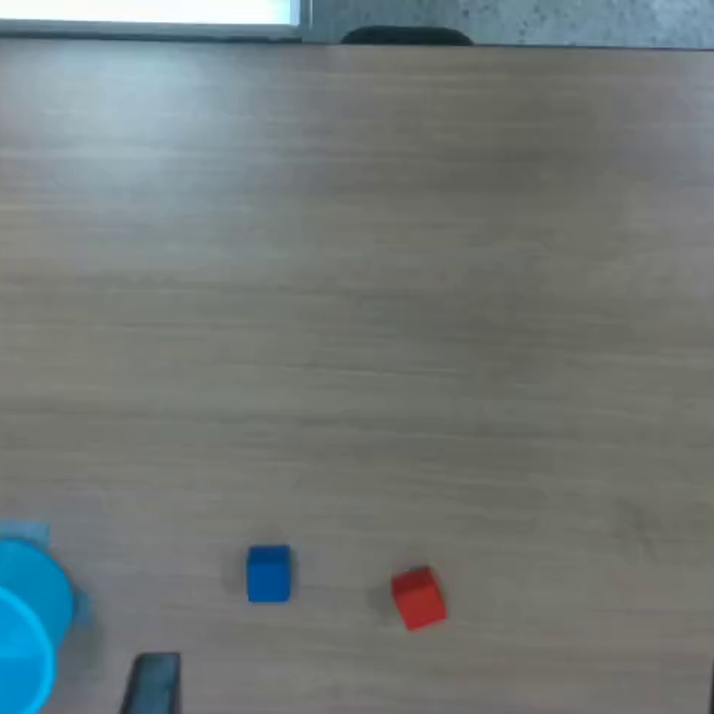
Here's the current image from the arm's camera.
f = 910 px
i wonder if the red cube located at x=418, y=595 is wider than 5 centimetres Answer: No
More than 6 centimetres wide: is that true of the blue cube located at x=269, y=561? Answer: No
